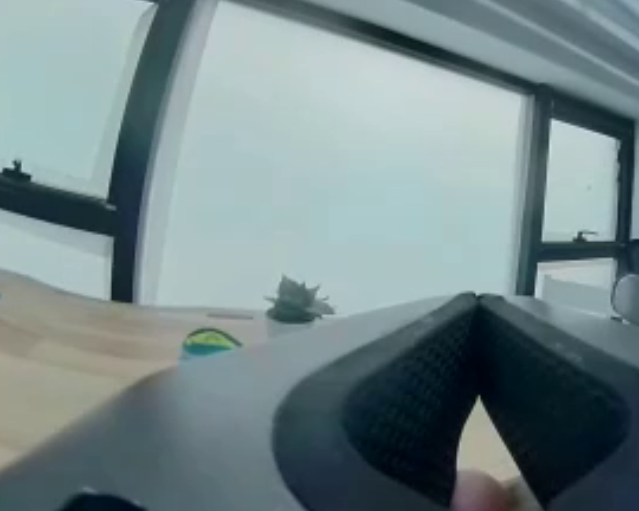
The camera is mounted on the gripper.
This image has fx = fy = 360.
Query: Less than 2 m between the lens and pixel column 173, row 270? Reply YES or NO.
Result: YES.
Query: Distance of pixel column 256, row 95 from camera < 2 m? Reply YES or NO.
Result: YES.
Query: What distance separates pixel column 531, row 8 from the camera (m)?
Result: 1.0
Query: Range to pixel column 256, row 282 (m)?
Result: 1.4
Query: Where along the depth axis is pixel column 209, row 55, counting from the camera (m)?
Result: 1.2
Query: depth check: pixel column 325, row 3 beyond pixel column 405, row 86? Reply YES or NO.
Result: NO.
